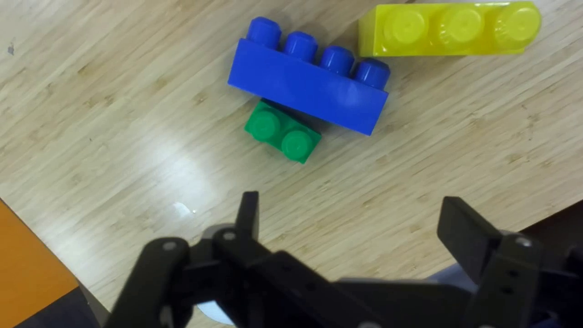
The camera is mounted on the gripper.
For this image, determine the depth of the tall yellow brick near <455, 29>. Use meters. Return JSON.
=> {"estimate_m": 0.183}
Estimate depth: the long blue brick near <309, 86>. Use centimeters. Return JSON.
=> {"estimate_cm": 26.5}
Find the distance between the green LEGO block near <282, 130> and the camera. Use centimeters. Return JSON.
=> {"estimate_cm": 28.4}
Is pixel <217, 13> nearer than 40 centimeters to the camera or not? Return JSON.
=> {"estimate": true}
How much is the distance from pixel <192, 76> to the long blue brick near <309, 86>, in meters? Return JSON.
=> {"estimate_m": 0.107}
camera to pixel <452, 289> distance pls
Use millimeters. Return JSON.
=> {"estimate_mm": 94}
